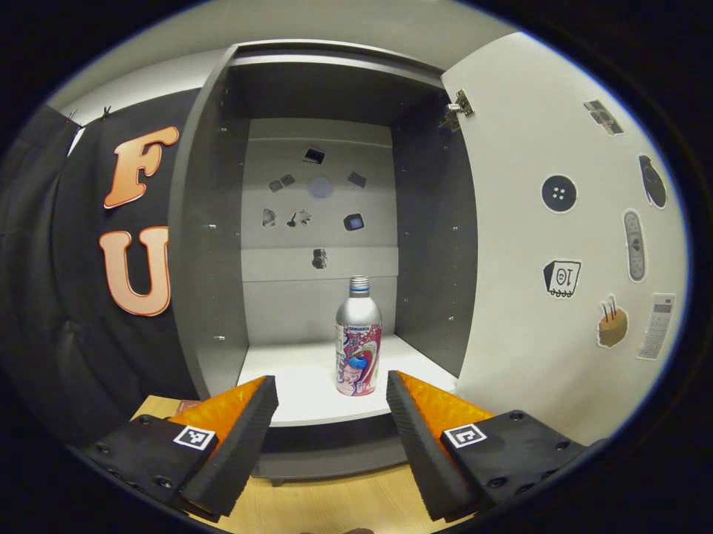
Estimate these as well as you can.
### How far is pixel 339,202 from where the picture was taken? Give it in cm. Just the number.
53.3

### How far is the grey cabinet near 206,297 from where the picture was taken? Give it in cm. Just the number.
24.8

### How far is the silver bottle near 358,341 from where the picture was taken? Give it in cm. Just the number.
30.3

### How far is pixel 189,169 from where the picture was taken? Give it in cm. Just the number.
17.9

### How far is pixel 183,196 from where the picture was taken? Give it in cm. Just the number.
17.6

### How far is pixel 339,416 from where the picture was taken? Give it in cm. Just the number.
25.9

### From where this photo was taken, how far away is pixel 325,256? Give it in cm. Just the number.
52.6

### What is the depth value of pixel 396,279? Give it in cm. Just the number.
58.7

